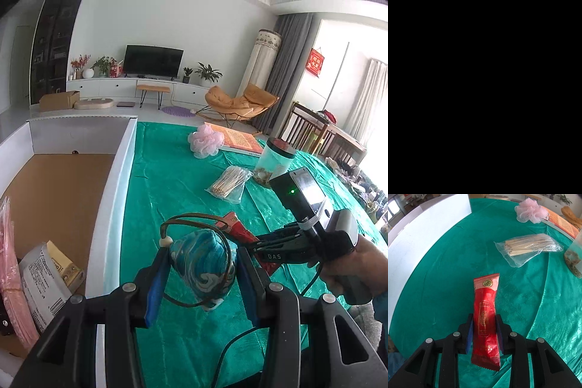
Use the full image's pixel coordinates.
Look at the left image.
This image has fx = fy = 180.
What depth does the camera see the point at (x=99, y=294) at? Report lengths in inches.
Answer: 4.5 inches
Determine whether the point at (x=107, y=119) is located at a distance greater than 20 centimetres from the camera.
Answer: yep
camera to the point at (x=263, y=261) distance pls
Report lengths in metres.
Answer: 0.225 metres
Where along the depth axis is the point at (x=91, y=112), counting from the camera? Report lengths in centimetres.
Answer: 199.7 centimetres
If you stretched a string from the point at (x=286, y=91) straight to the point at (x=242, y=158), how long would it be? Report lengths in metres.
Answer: 2.394 metres
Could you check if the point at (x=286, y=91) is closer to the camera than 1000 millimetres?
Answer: nope
